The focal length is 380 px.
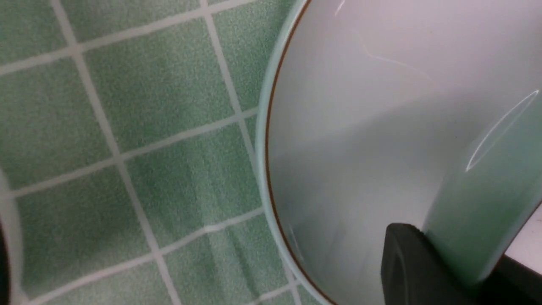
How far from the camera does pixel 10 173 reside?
0.126 m

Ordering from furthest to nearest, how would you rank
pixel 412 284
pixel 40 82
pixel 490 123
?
pixel 490 123 > pixel 40 82 > pixel 412 284

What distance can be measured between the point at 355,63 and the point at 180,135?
7.2 centimetres

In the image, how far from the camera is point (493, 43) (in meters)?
0.158

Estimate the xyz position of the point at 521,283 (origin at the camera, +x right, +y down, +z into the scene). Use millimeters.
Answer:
(56, 29, 87)

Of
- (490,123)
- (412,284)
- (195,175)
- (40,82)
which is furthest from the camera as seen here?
(490,123)

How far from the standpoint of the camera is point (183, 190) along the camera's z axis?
14.5 centimetres

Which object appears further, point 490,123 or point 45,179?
point 490,123

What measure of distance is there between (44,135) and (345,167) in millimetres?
109

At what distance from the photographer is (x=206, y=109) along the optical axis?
0.462ft

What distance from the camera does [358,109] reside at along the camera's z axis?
0.497ft

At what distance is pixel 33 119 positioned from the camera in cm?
12.5

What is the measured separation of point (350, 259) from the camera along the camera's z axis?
0.536 ft

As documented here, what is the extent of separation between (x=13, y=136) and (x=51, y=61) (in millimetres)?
27

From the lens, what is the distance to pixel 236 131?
0.478 feet

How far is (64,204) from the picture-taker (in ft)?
0.436

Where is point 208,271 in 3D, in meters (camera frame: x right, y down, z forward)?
(-0.026, 0.046, 0.154)

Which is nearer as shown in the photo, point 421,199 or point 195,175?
point 195,175

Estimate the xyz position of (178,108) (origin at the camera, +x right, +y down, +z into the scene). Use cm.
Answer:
(-3.4, -1.8, 13.8)

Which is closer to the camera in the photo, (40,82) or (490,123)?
(40,82)

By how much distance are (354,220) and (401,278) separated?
0.065 meters

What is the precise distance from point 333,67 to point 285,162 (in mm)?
40

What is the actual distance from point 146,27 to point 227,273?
0.099 metres
